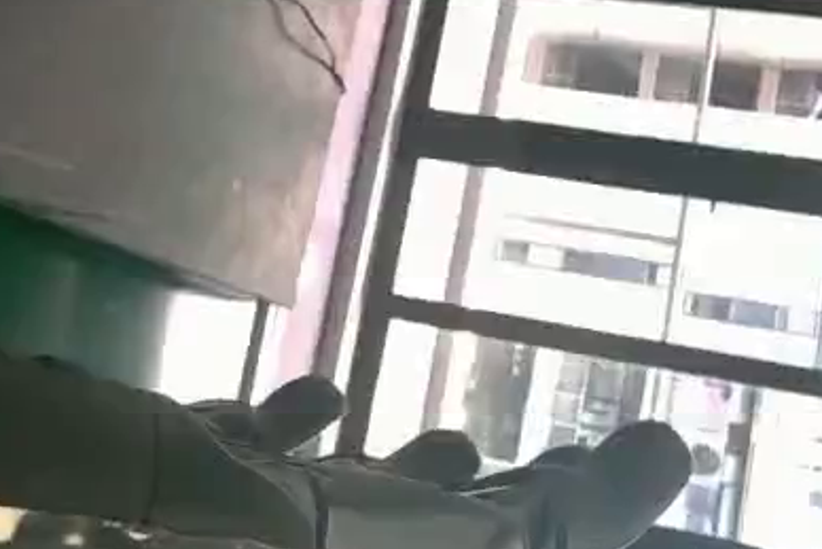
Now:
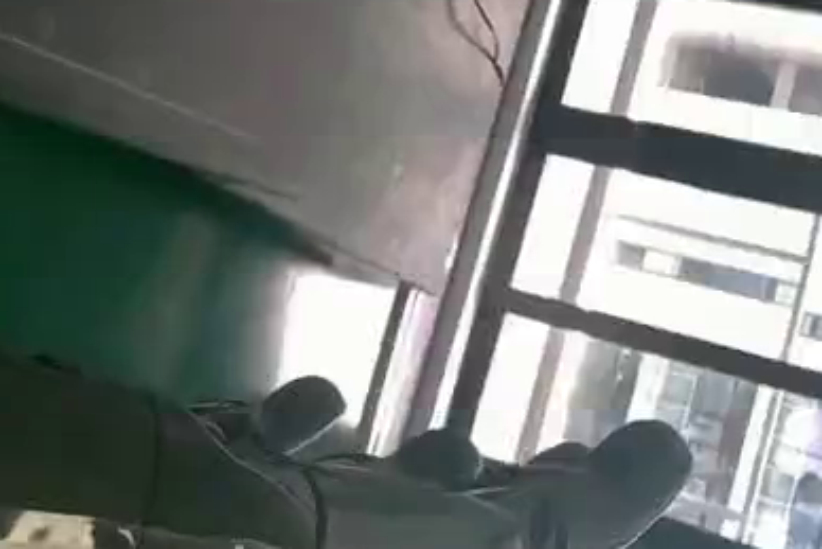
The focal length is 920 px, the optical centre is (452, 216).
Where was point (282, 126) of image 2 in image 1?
[99, 151]
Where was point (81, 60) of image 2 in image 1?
out of view
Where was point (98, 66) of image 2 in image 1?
out of view
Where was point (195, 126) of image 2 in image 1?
out of view
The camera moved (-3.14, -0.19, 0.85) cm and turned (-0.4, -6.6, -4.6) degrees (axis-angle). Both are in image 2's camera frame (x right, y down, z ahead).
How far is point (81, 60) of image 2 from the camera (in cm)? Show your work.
Match in image 1: out of view, so can't triangulate
Estimated depth ~ 29.7 cm
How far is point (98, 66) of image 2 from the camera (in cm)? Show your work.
Match in image 1: out of view, so can't triangulate
Estimated depth ~ 30.5 cm
